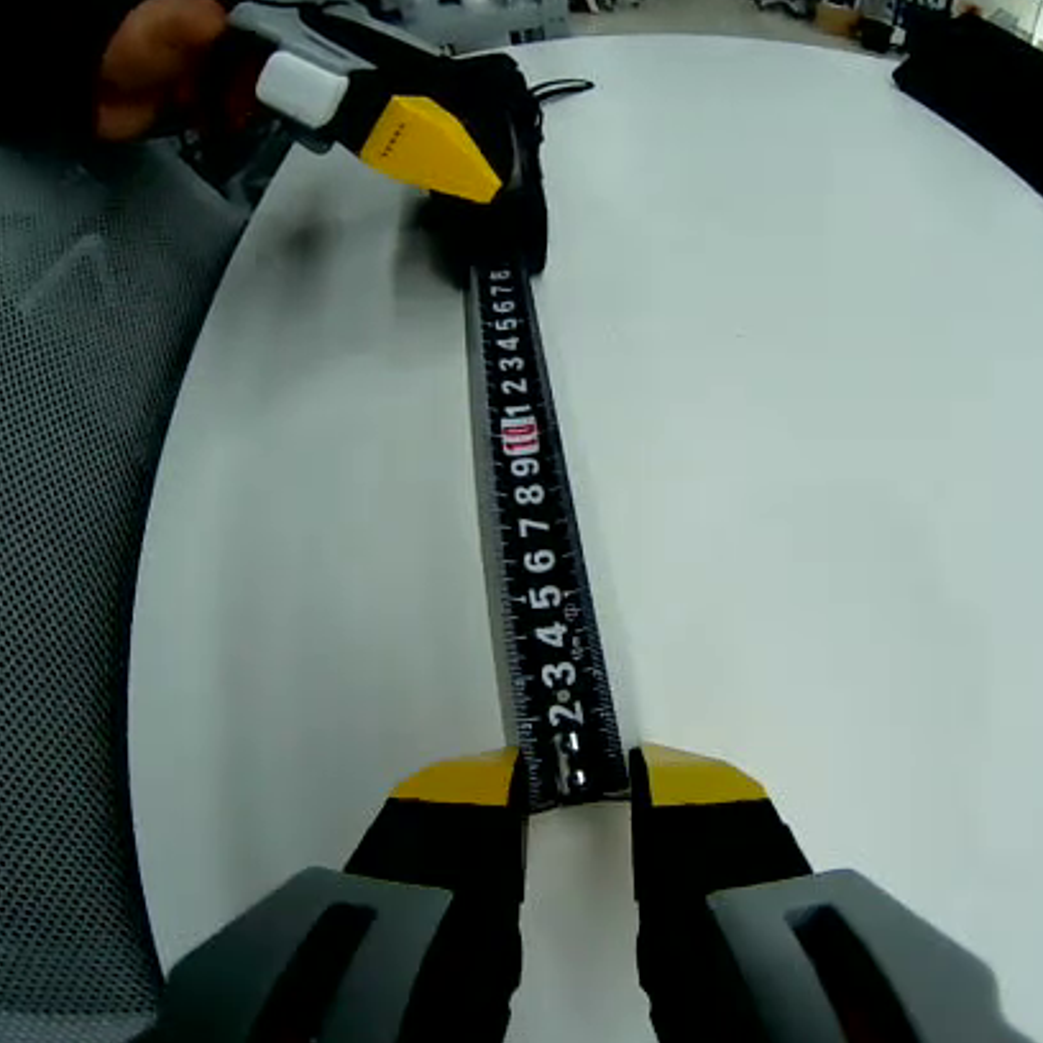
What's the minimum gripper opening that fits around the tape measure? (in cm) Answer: 2.4 cm.
